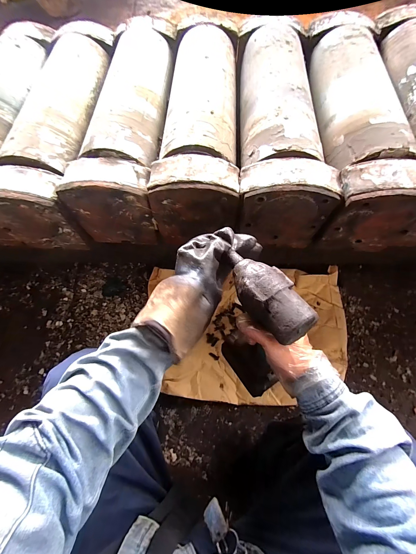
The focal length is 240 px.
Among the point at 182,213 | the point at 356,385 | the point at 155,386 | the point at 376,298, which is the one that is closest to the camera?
the point at 155,386

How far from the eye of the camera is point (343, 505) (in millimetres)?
284

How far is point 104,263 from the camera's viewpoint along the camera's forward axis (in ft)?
2.91

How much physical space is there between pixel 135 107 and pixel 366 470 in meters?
0.68

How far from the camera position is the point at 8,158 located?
44.7 centimetres

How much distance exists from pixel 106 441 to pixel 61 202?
1.290ft

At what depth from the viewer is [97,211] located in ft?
1.48

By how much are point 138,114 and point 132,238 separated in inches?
9.75

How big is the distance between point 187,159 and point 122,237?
0.748 feet

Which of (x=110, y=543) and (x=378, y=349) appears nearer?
(x=110, y=543)

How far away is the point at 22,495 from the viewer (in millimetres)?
198

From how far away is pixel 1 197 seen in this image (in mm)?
410

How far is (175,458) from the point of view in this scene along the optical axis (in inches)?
26.28

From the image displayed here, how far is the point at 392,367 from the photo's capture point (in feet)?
2.46

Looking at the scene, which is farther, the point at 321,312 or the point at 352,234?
the point at 321,312

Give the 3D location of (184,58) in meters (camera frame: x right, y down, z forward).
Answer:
(-0.056, -0.529, 0.584)

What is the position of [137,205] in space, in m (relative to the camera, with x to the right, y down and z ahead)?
(-0.128, -0.130, 0.441)

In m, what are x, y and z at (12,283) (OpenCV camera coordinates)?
(-0.692, 0.022, 0.858)

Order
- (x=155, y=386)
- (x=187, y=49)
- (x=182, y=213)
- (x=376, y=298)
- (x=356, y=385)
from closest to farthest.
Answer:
1. (x=155, y=386)
2. (x=182, y=213)
3. (x=187, y=49)
4. (x=356, y=385)
5. (x=376, y=298)

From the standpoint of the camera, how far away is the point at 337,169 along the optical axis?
428mm

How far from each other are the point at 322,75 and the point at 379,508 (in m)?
0.77

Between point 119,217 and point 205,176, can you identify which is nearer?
point 205,176

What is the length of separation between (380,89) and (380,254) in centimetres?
54.3
